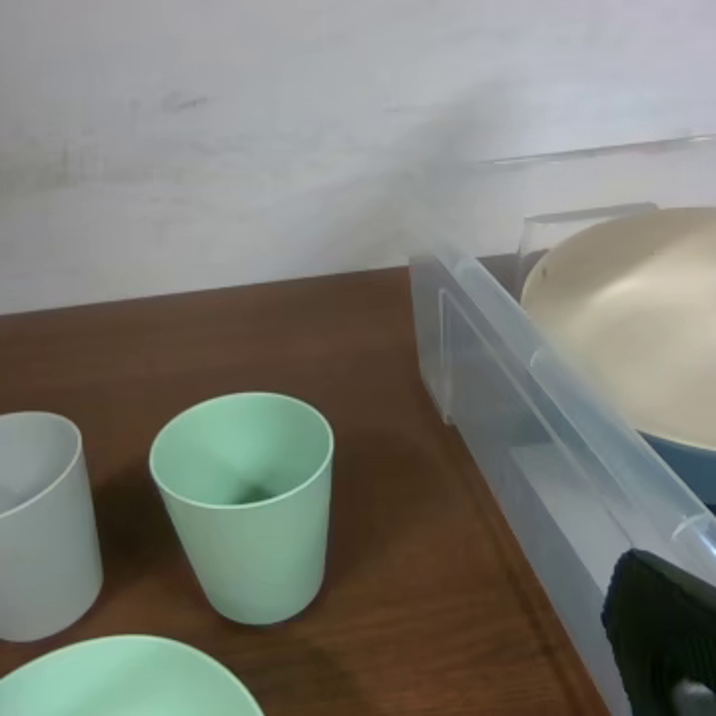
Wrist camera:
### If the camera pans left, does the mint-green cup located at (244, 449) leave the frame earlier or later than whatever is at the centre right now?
Later

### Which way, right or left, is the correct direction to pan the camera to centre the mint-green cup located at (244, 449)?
Left

